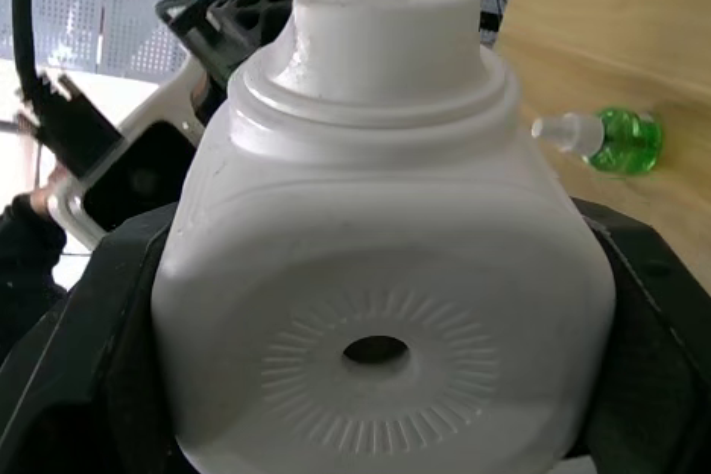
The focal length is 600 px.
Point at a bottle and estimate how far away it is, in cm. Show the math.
Location: (619, 139)
Edges: (537, 121), (659, 151)
Apparent span = √((659 − 537)² + (151 − 121)²) = 126 px
Actual span ≈ 9.1 cm
Distance from the camera = focal length × actual span ÷ apparent span = 600 × 9.1 ÷ 126 = 43.3 cm
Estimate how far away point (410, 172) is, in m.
0.066
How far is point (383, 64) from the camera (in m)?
0.066
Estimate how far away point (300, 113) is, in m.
0.068
